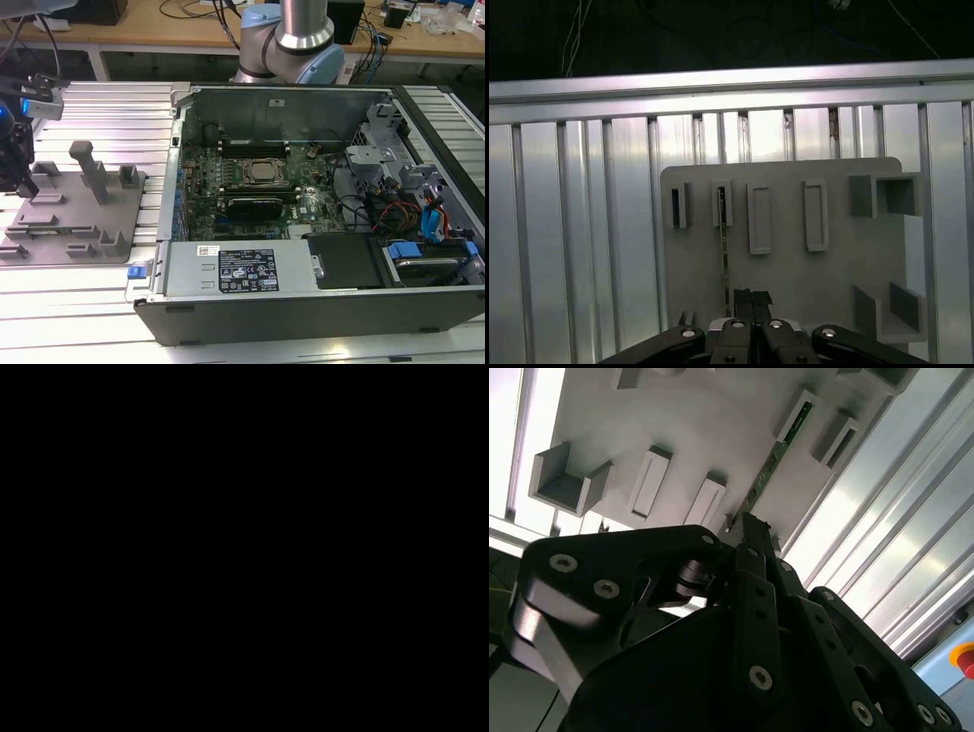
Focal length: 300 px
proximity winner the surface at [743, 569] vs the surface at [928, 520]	The surface at [743, 569]
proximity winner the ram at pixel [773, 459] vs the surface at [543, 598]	The surface at [543, 598]
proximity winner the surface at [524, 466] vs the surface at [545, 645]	The surface at [545, 645]
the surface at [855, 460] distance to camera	24.2 centimeters
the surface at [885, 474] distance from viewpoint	24.8 centimeters
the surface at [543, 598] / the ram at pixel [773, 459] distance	18.6 centimeters
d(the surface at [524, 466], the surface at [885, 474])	29.8 centimeters
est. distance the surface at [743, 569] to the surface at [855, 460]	18.2 centimeters
